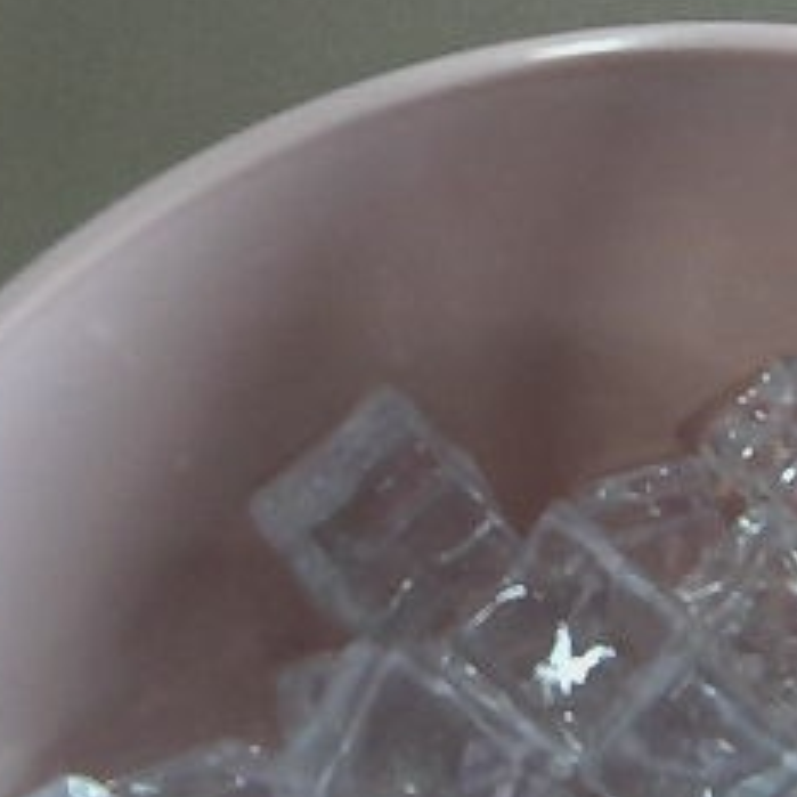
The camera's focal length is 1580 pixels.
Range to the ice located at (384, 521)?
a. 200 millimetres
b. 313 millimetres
a
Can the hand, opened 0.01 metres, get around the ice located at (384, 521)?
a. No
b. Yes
a
